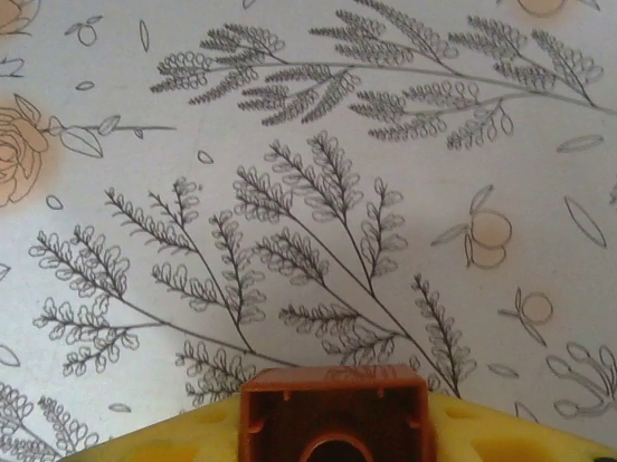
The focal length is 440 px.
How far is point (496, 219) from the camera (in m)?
0.100
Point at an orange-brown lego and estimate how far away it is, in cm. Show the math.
Position in the image: (339, 439)
Edge pixels: (239, 441), (434, 441)
Apparent size = 434 - 239 = 195 px
Physical size ~ 3.4 cm
Depth = focal length * physical size / apparent size = 440 * 3.4 / 195 = 7.7 cm
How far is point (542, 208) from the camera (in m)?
0.100
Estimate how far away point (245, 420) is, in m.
0.076
